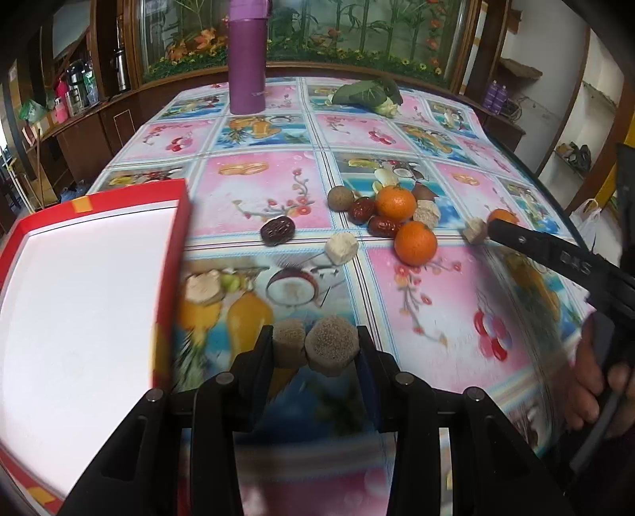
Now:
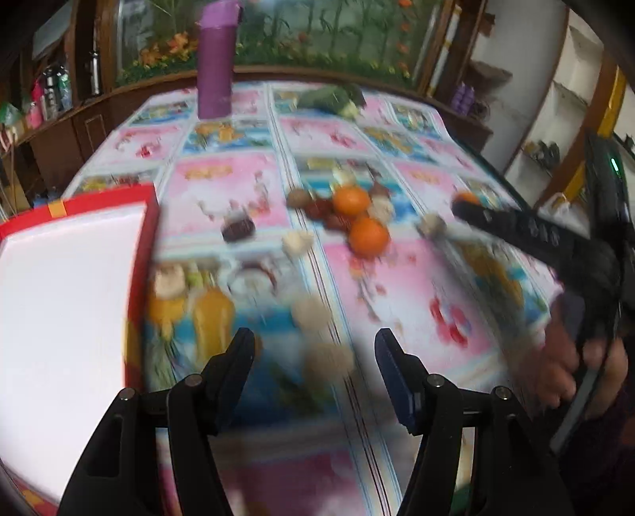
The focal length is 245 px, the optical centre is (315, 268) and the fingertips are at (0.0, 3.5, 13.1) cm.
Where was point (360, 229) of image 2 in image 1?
[405, 233]
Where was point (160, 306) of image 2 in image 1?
[192, 310]
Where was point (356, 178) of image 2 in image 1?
[398, 177]
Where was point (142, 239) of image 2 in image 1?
[173, 238]
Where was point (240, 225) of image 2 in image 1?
[279, 225]
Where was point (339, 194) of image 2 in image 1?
[382, 195]
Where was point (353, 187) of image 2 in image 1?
[397, 188]
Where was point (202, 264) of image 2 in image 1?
[238, 267]
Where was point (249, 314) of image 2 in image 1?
[288, 321]
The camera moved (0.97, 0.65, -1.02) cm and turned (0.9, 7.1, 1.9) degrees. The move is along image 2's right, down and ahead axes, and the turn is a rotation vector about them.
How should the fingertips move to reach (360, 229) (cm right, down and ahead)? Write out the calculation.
Same point in image 1: (405, 233)
Lens distortion: too large to triangulate
Depth ≈ 18.2 cm
Right of the camera = (x − centre x) × depth ÷ focal length = (360 − 315) × 18.2 ÷ 245 = 3.3 cm
Down from the camera = (y − centre y) × depth ÷ focal length = (229 − 268) × 18.2 ÷ 245 = -2.9 cm
From the fingertips = (right, down, depth) − fingertips = (3.3, -2.9, 18.2) − (0.0, 3.5, 13.1) = (3.3, -6.4, 5.1) cm
Would closing now pinch that exact spot? no
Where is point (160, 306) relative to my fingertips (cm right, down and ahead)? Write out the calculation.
Same point in image 1: (192, 310)
Lens distortion: large, but it mostly cancels out here
Without the rotation = (192, 310) rotated by (-0.9, -7.1, -1.9) degrees = (152, 322)
Disparity in y = 322 − 306 = 16 px
Pixels from centre = 322 − 268 = 54 px
Depth = (focal length × move down − pixels from centre × move ahead) ÷ disparity = (245 × 0.65 − 54 × (-1.02)) ÷ 16 = (159.25 − (-55.08)) ÷ 16 = 214.33 ÷ 16 = 13.4 cm
Right of the camera ≈ -10.0 cm
Down from the camera ≈ 2.4 cm
From the fingertips = (right, down, depth) − fingertips = (-10.0, 2.4, 13.4) − (0.0, 3.5, 13.1) = (-10.0, -1.1, 0.3) cm
Would closing now pinch that exact spot? no
